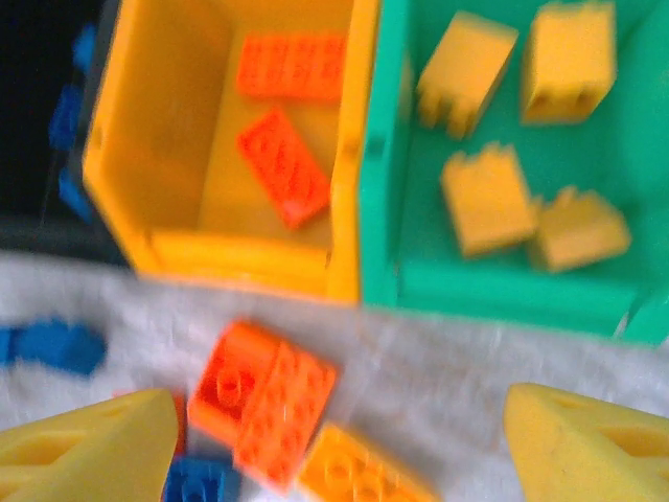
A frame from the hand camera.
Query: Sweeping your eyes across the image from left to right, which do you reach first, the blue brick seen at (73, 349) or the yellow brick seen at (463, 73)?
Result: the blue brick
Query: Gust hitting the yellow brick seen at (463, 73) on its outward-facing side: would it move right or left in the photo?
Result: left
